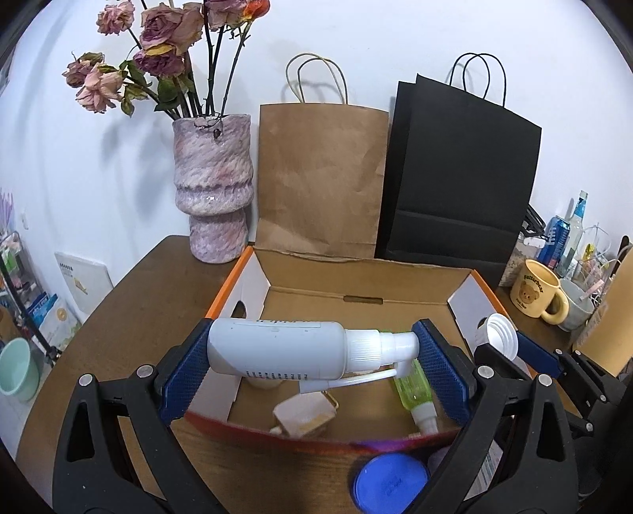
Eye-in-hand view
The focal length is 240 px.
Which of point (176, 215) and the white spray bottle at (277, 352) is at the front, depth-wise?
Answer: the white spray bottle at (277, 352)
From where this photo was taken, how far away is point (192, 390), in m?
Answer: 0.073 m
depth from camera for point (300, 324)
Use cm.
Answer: 10.0 cm
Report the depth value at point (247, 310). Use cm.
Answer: 26.5 cm
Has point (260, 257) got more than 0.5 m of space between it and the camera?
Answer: no
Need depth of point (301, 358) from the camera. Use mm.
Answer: 90 mm
